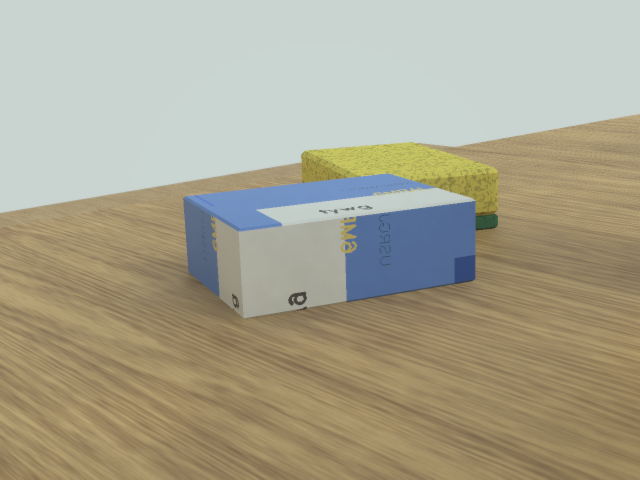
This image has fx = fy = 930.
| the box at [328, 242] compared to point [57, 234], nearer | box at [328, 242] |
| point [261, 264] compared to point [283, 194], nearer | point [261, 264] |
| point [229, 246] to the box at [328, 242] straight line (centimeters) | 3.2 |
